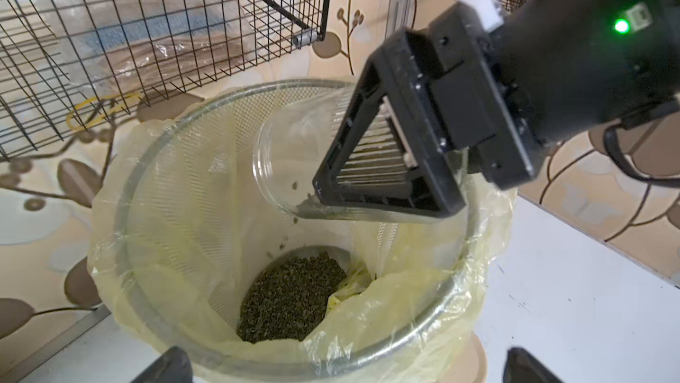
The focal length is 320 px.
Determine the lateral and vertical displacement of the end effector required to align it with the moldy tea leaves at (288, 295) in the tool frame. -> 0.08 m left, then 0.24 m down
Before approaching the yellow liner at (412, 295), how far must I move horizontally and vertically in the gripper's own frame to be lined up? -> 0.04 m right, then 0.05 m down
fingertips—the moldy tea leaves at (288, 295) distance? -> 0.37 m
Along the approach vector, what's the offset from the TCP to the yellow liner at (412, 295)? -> 0.08 m
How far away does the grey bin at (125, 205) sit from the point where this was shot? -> 0.22 m
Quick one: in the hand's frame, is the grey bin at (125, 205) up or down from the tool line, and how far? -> 0.02 m down
